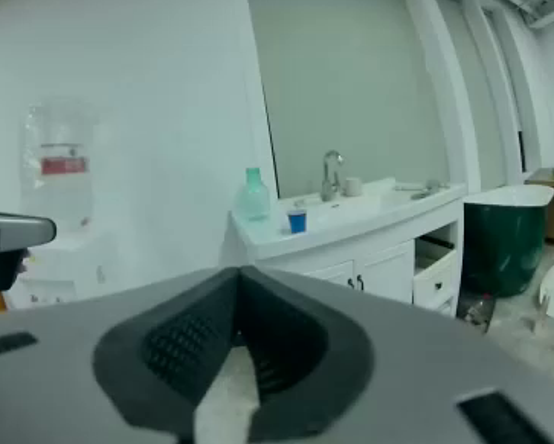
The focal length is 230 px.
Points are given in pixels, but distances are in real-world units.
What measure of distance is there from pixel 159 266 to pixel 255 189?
646 millimetres

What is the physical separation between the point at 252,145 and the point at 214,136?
20.4 centimetres

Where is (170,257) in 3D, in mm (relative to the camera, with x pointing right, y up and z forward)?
(-539, -202, 1137)

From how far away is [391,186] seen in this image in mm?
1390

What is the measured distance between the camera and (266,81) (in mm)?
1214

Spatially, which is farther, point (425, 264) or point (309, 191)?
point (309, 191)

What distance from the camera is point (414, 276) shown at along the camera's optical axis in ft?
3.144

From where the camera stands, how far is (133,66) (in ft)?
2.809

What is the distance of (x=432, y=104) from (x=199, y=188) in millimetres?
2013

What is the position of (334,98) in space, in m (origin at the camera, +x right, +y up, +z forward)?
(0.411, 0.790, 1.375)

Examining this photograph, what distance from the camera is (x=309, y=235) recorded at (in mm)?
734

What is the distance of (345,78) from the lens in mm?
1374

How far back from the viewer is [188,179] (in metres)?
1.077

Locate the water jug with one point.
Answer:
(60,167)

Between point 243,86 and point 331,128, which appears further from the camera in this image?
point 331,128

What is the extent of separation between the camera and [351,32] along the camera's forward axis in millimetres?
1326

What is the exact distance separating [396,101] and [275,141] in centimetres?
105.2
